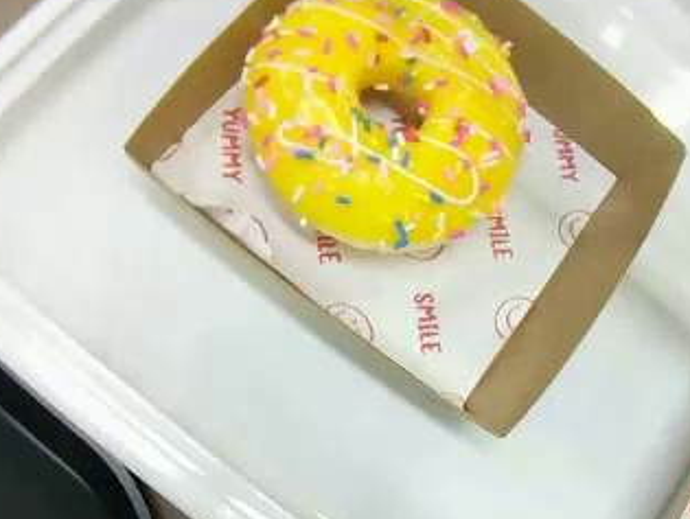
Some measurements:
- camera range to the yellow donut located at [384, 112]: 25.7cm
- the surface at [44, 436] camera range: 23.5cm
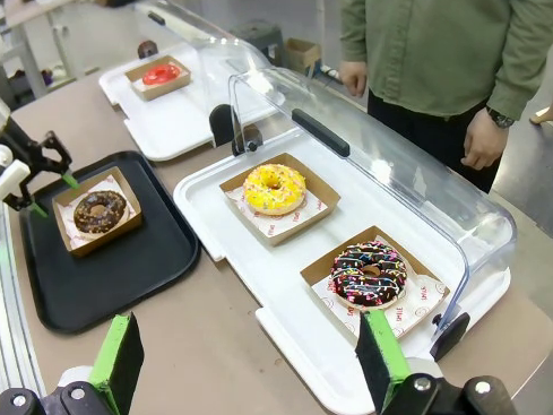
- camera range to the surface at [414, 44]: 65.2cm
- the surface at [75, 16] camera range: 346.6cm
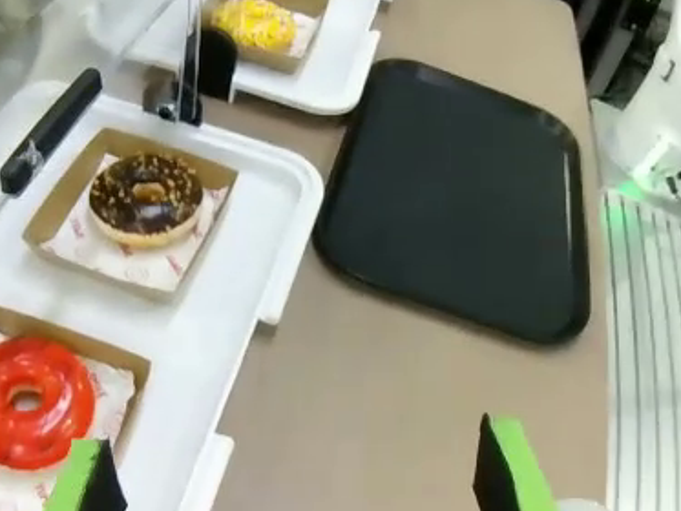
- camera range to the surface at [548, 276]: 62.2cm
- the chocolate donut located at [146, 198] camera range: 51.9cm
